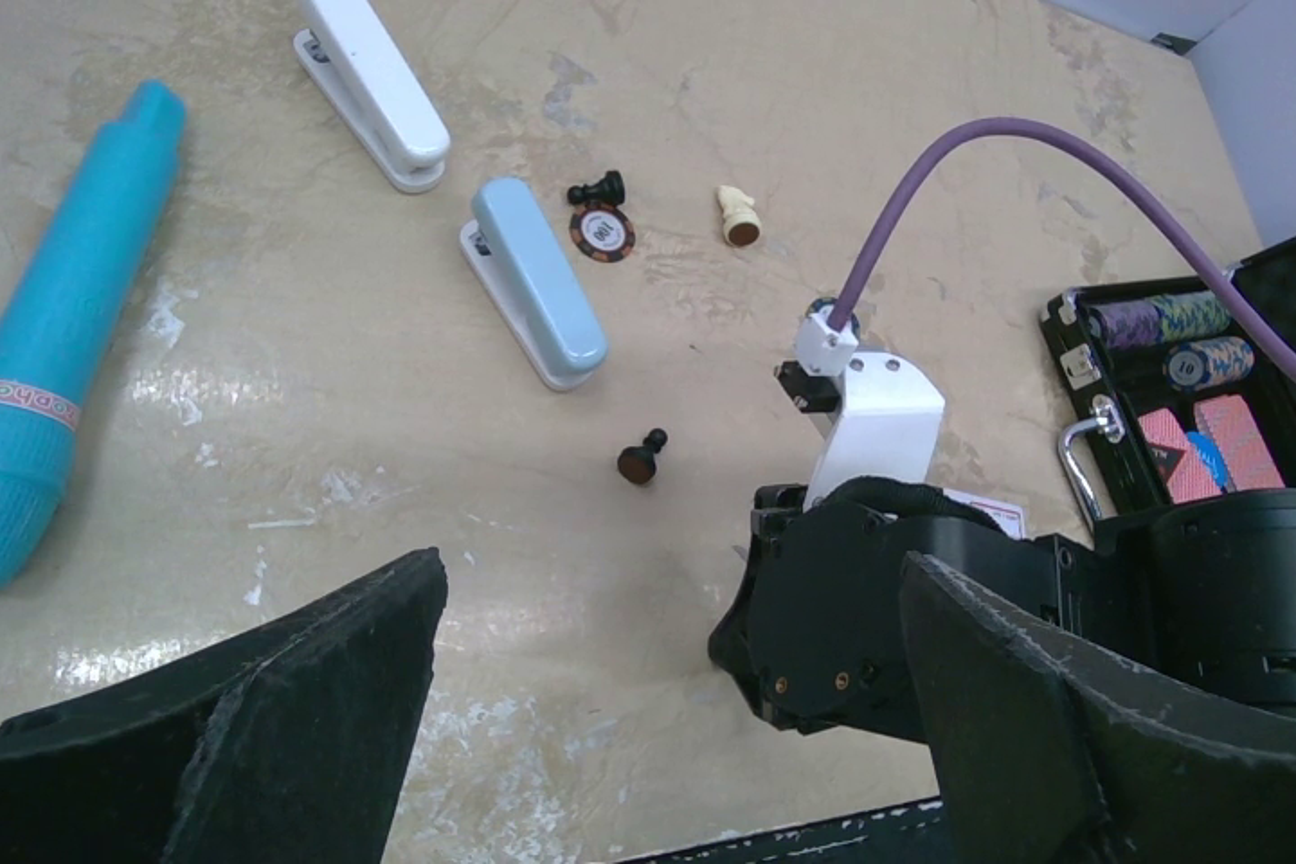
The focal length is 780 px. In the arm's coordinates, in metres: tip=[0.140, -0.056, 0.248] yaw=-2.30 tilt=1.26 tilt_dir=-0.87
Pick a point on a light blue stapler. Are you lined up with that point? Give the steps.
Light blue stapler: pixel (508, 242)
Spot straight below the gripper: (478, 675)
Offset right in the image ≈ -0.016 m (as if seen from straight overhead; perspective puts the point's pixel right of the landing spot)
Offset up in the image ≈ 0.196 m
Image right, in the arm's axes = (cos(yaw), sin(yaw)) = (cos(-2.30), sin(-2.30)) = (-0.666, -0.746)
Image up, in the arm's axes = (-sin(yaw), cos(yaw)) = (0.746, -0.666)
Move = offset right * image right + offset up * image up = -0.016 * (-0.666, -0.746) + 0.196 * (0.746, -0.666) = (0.157, -0.119) m
Goal = tip + move = (0.140, -0.056) + (0.157, -0.119) = (0.297, -0.175) m
Length of the move = sqrt(0.157^2 + (-0.119)^2) = 0.197 m
Lined up (within 0.02 m)? 0.197 >= 0.02, so no
